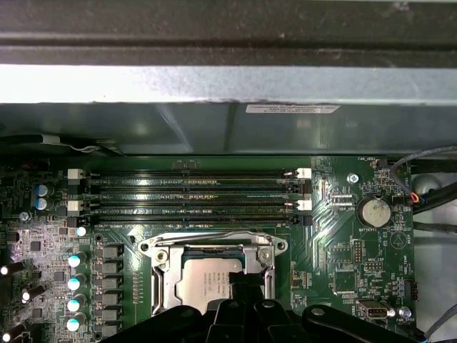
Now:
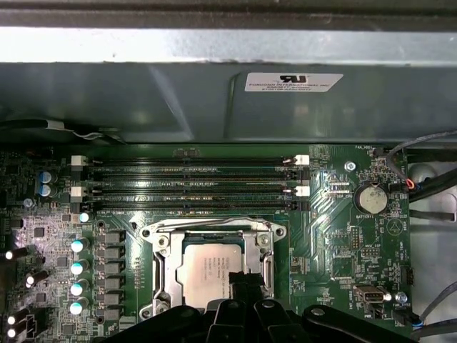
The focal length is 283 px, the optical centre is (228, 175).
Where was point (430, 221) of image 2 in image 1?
[434, 233]
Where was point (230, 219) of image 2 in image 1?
[230, 232]
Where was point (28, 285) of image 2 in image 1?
[23, 300]
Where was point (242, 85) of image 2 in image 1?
[243, 108]
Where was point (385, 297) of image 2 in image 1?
[389, 313]
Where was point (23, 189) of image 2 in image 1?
[19, 202]
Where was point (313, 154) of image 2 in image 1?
[315, 166]
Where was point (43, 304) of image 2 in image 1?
[39, 319]
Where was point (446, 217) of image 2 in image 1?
[450, 229]
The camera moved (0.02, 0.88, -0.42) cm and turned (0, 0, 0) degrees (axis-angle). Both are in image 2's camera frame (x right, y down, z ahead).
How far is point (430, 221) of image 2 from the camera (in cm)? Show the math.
Match in image 1: (434, 233)
Lens distortion: small
Without the rotation = (434, 233) rotated by (0, 0, 0) degrees = (434, 233)
Parallax in y = 233 − 221 = 12 px
Pixels from centre = 233 − 175 = 58 px
Depth = (focal length × move down − pixels from centre × move ahead) ÷ parallax = (283 × 0.88 − 58 × (-0.42)) ÷ 12 = (249.04 − (-24.36)) ÷ 12 = 273.4 ÷ 12 = 22.8 cm
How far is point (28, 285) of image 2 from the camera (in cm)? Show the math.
Match in image 1: (23, 300)
Lens distortion: small
Without the rotation = (23, 300) rotated by (0, 0, 0) degrees = (23, 300)
Parallax in y = 300 − 285 = 15 px
Pixels from centre = 300 − 175 = 125 px
Depth = (focal length × move down − pixels from centre × move ahead) ÷ parallax = (283 × 0.88 − 125 × (-0.42)) ÷ 15 = (249.04 − (-52.5)) ÷ 15 = 301.54 ÷ 15 = 20.1 cm
